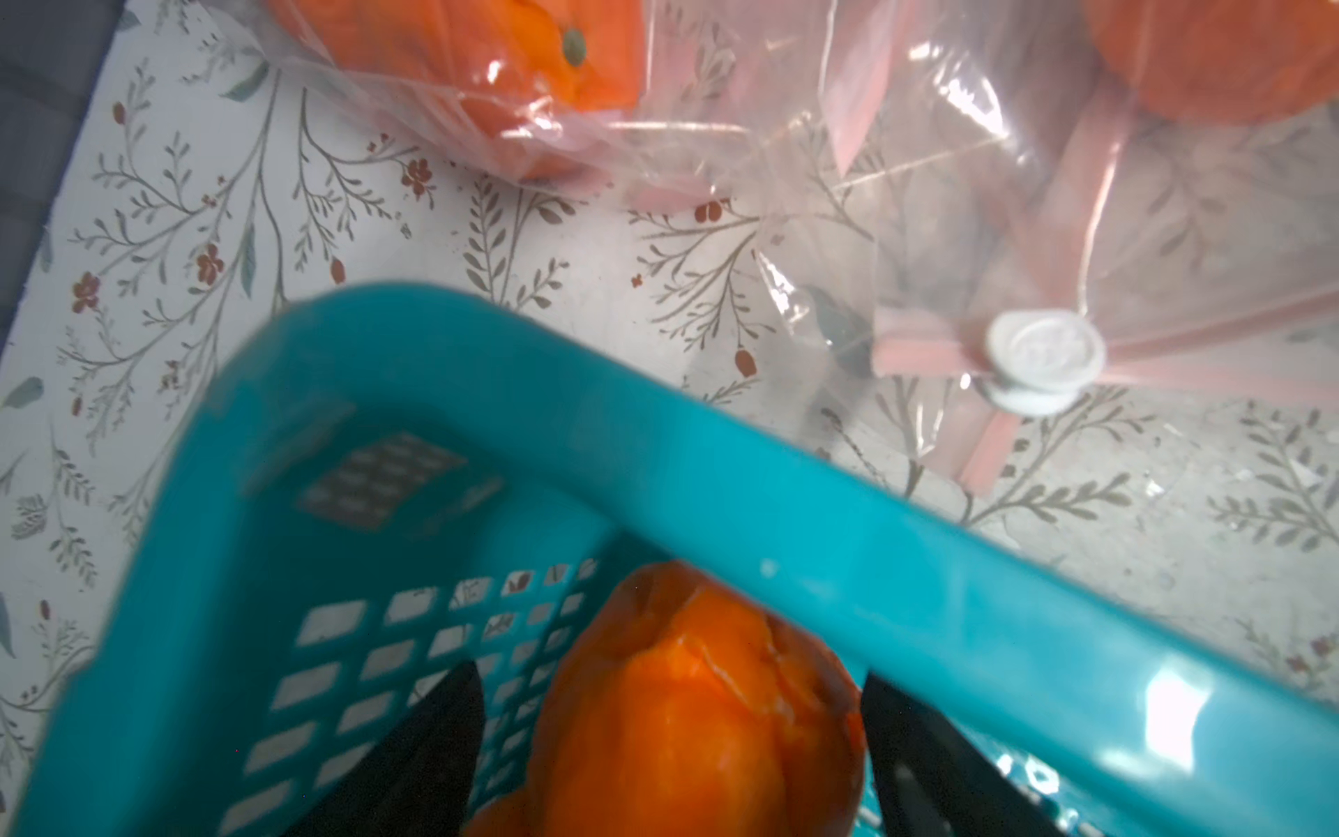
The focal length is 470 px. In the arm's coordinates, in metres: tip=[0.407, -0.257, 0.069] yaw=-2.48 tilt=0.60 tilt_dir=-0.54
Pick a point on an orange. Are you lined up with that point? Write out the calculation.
Orange: at (694, 725)
Going straight down, the gripper lands at: (670, 683)
Offset right in the image ≈ 0.008 m
Offset up in the image ≈ -0.001 m
Image right, in the arm's axes = (cos(yaw), sin(yaw)) = (cos(-2.48), sin(-2.48)) = (-0.789, -0.614)
Image up, in the arm's axes = (-sin(yaw), cos(yaw)) = (0.614, -0.789)
Move = offset right · image right + offset up · image up = 0.008 · (-0.789, -0.614) + (-0.001) · (0.614, -0.789) = (-0.007, -0.004) m
Goal = tip + move = (0.407, -0.257) + (-0.007, -0.004) = (0.400, -0.261) m
Distance to move = √((-0.007)² + (-0.004)²) = 0.008 m
Lined up (within 0.02 m)? 0.008 < 0.02, so yes
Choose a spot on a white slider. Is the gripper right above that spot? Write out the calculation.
White slider: at (1042, 353)
Going straight down, the gripper lands at: (670, 683)
Offset right in the image ≈ 0.065 m
Offset up in the image ≈ 0.058 m
Image right, in the arm's axes = (cos(yaw), sin(yaw)) = (cos(-2.48), sin(-2.48)) = (-0.789, -0.614)
Image up, in the arm's axes = (-sin(yaw), cos(yaw)) = (0.614, -0.789)
Move = offset right · image right + offset up · image up = 0.065 · (-0.789, -0.614) + 0.058 · (0.614, -0.789) = (-0.016, -0.086) m
Goal = tip + move = (0.407, -0.257) + (-0.016, -0.086) = (0.391, -0.343) m
Distance to move = √((-0.016)² + (-0.086)²) = 0.087 m
Lined up (within 0.02 m)? 0.087 ≥ 0.02, so no
